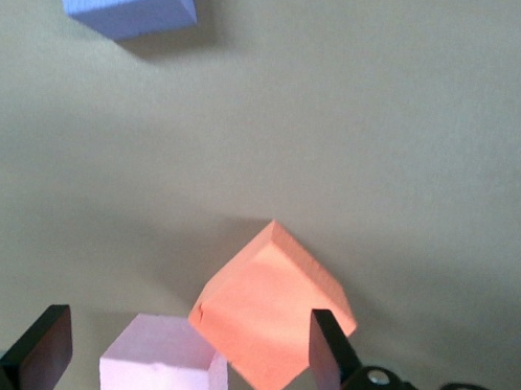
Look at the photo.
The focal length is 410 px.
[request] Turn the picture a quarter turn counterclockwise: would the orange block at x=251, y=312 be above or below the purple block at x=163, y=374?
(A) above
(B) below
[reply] A
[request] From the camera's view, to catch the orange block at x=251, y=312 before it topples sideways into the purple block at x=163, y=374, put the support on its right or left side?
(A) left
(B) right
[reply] A
